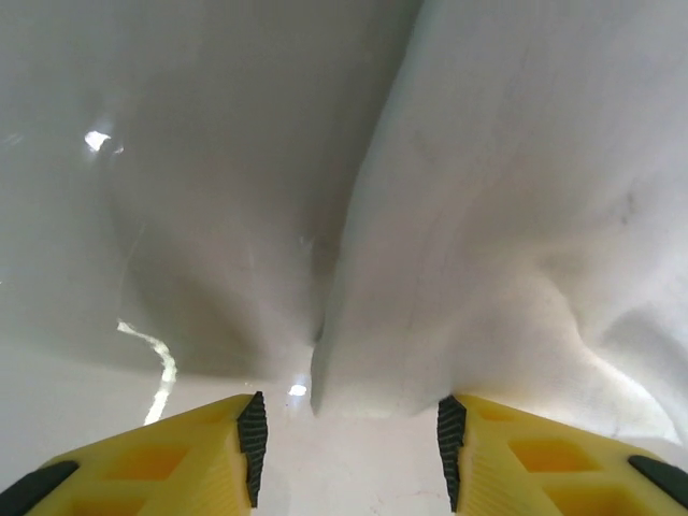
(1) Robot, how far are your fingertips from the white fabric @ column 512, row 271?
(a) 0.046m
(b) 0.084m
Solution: (a)
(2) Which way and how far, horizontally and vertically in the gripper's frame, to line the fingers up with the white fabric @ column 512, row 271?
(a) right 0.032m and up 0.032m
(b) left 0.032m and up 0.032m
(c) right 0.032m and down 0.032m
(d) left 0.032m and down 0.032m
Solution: (a)
